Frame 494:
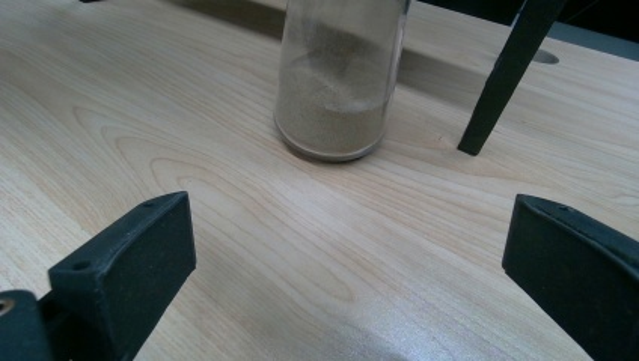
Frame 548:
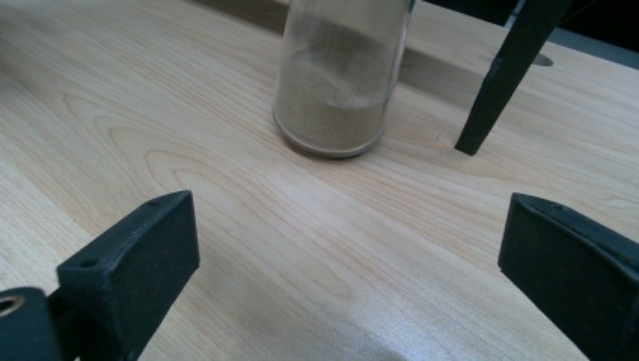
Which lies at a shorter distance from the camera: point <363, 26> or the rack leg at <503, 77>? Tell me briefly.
Point <363, 26>, I think.
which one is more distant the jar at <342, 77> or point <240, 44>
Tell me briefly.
Point <240, 44> is further away.
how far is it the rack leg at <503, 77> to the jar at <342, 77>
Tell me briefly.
Somewhere around 2.9 inches.
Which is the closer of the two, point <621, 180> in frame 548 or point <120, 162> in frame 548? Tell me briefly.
Point <120, 162> in frame 548 is closest.
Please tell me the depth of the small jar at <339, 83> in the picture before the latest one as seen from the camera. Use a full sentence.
The camera is 5.2 inches from the small jar at <339, 83> in the picture before the latest one.
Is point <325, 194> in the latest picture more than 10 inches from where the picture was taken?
No
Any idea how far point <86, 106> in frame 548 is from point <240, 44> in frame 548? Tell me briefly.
Straight line: 4.2 inches.
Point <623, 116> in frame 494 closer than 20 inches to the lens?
Yes
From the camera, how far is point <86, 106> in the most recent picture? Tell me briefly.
Approximately 6.2 inches.
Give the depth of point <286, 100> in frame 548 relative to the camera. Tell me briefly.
It's 5.6 inches away.
